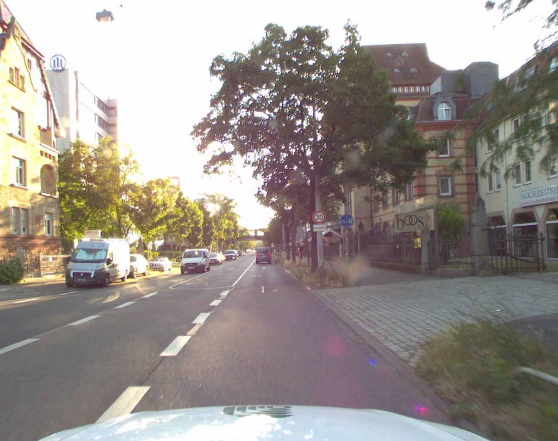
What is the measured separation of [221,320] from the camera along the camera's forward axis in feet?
30.0

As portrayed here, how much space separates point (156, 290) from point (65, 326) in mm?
8411

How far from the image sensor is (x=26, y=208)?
3015cm

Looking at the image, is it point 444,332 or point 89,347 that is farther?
point 89,347

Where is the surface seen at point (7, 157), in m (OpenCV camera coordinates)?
(-18.83, -4.28, 28.18)

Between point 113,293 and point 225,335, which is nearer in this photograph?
point 225,335

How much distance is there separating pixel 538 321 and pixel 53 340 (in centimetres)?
843

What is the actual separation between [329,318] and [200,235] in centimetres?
5041

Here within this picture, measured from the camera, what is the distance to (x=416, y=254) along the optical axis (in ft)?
62.7

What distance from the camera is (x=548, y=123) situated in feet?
25.6

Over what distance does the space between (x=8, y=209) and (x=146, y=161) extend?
2250cm

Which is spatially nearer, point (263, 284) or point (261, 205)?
point (263, 284)

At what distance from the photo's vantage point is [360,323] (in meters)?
8.28

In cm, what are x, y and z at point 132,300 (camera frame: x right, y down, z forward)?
(-490, 261, 1349)

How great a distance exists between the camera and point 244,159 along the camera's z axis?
88.1 feet

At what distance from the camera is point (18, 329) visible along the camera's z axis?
8.36m

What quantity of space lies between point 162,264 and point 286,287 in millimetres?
21837

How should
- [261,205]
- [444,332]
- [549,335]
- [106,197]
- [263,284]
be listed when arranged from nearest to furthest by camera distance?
[444,332] < [549,335] < [263,284] < [106,197] < [261,205]

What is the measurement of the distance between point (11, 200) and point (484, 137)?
1161 inches

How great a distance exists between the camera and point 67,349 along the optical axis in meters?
6.33

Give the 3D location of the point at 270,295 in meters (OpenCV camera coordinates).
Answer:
(-0.34, 2.49, 13.93)

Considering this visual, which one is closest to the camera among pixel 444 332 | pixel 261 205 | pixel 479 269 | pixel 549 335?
pixel 444 332

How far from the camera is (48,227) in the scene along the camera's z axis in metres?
33.9
